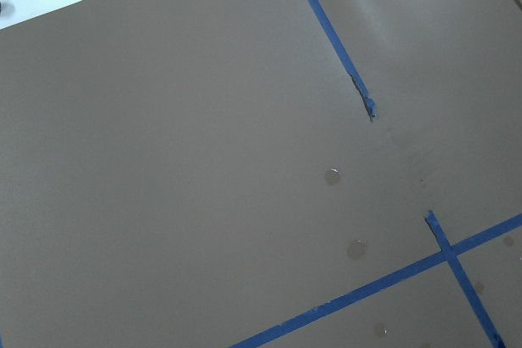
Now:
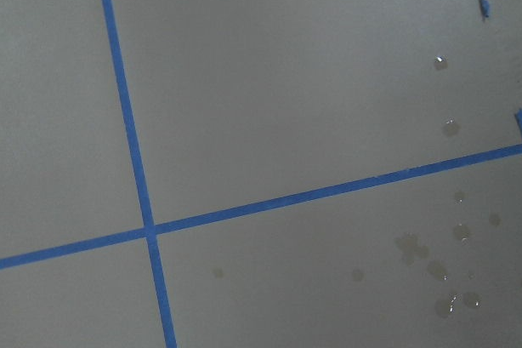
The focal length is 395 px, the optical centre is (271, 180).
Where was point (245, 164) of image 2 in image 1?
[125, 338]
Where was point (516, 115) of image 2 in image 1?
[426, 219]
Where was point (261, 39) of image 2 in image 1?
[130, 186]
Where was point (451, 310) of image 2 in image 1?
out of view
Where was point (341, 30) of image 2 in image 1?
[217, 159]
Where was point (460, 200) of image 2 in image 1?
[382, 334]
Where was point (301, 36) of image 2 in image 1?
[174, 174]
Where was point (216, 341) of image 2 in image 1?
out of view
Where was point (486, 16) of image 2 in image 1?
[373, 116]
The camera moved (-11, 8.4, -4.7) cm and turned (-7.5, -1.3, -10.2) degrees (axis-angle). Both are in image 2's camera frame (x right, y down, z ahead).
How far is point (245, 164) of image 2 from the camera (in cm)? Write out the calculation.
Match in image 1: (125, 338)
Lens distortion: small
With the camera's turn undone = (125, 338) rotated by (7.5, 1.3, 10.2) degrees = (120, 254)
Disparity in x = 120 - 245 = -125 px
Pixels from centre = 120 - 271 = -151 px
Depth = (focal length * move right - pixels from centre * move ahead) / disparity = (395 * (-11) - (-151) * (-4.7)) / (-125) = (-4345 - 709.7) / (-125) = -5054.7 / (-125) = 40.4 cm
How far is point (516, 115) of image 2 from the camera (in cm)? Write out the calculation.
Match in image 1: (426, 219)
Lens distortion: small
With the camera's turn undone = (426, 219) rotated by (7.5, 1.3, 10.2) degrees = (430, 195)
Disparity in x = 430 - 516 = -86 px
Pixels from centre = 430 - 271 = 159 px
Depth = (focal length * move right - pixels from centre * move ahead) / disparity = (395 * (-11) - 159 * (-4.7)) / (-86) = (-4345 - (-747.3)) / (-86) = -3597.7 / (-86) = 41.8 cm
